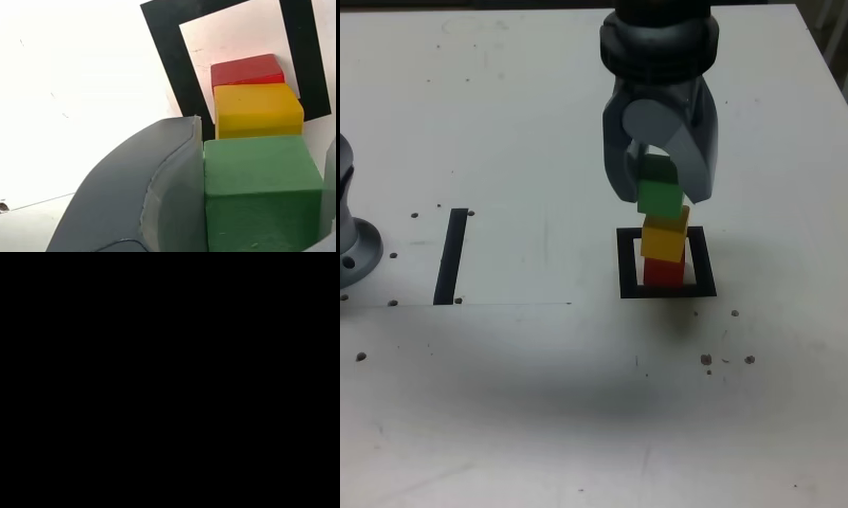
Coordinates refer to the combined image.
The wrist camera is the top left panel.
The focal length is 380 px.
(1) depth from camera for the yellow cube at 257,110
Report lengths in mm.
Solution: ~170 mm.
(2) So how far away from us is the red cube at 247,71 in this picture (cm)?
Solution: ~21.7 cm.
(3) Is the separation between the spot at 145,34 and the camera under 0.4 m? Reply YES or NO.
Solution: YES.
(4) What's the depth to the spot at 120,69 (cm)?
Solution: ~24.9 cm.
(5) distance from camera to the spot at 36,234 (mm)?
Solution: ~316 mm.
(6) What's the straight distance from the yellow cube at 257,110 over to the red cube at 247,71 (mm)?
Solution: ~53 mm.
